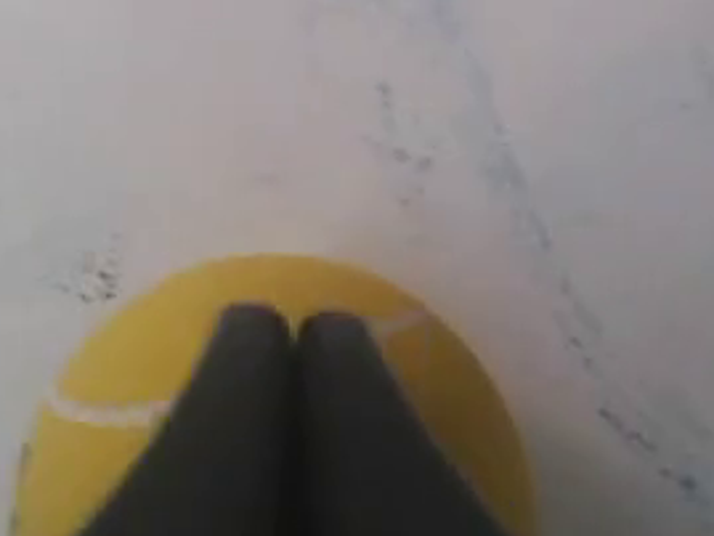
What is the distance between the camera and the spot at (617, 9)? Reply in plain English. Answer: Looks like 6 inches.
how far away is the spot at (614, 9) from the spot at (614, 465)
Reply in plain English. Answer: I get 2 inches.
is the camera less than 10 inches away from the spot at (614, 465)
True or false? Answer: true
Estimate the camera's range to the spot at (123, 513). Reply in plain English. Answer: It's roughly 3 inches from the lens.
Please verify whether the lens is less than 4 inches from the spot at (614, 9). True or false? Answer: false
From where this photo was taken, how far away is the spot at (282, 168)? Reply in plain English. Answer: Looks like 7 inches.
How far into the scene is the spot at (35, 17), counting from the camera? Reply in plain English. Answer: Close to 7 inches.
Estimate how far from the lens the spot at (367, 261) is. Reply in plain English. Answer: 7 inches, roughly.
